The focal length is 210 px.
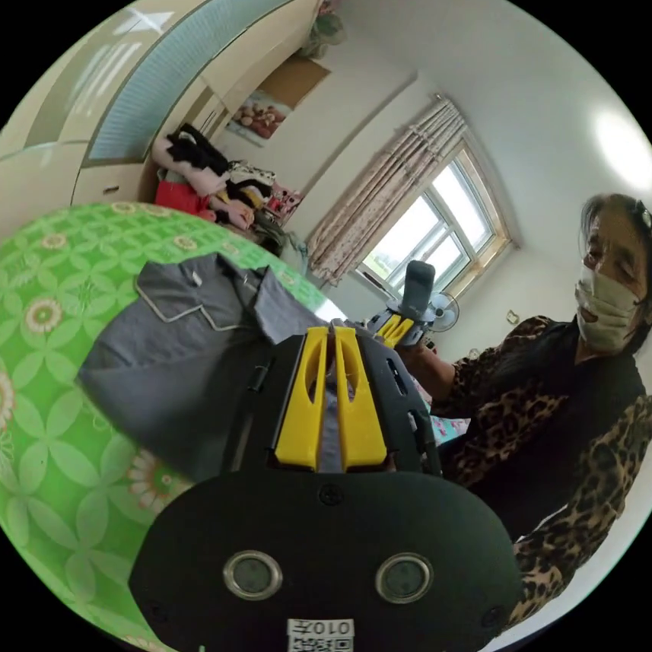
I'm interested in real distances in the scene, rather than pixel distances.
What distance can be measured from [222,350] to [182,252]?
0.994ft

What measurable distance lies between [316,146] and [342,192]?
51.1 centimetres

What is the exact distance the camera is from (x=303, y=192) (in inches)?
70.26

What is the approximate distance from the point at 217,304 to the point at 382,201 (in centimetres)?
191.7

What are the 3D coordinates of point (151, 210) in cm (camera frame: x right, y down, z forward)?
(-50.7, -34.2, 44.2)

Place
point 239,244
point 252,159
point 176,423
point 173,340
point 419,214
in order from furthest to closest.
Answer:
point 419,214 > point 252,159 > point 239,244 > point 173,340 > point 176,423

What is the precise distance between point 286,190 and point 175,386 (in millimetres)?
2032

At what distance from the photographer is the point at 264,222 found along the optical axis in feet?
5.011

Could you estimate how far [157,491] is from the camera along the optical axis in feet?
0.401

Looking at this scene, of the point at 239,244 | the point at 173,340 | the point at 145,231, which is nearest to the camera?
the point at 173,340

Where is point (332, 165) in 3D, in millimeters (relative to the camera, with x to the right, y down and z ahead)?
(69, -1440, 1614)

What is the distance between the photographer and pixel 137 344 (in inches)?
7.99

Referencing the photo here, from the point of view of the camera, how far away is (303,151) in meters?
1.550

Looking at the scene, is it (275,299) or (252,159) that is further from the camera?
(252,159)

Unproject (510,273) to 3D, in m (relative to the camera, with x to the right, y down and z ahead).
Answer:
(2.819, -0.817, 2.508)

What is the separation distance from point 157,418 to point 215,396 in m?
0.085

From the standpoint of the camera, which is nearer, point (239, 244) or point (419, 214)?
point (239, 244)

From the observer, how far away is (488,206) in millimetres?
2237

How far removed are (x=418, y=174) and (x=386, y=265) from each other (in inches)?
51.50

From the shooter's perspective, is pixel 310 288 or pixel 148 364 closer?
pixel 148 364

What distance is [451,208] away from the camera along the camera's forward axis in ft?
7.838

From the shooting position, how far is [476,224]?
2.602 metres

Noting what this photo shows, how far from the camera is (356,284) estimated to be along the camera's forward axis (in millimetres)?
2437
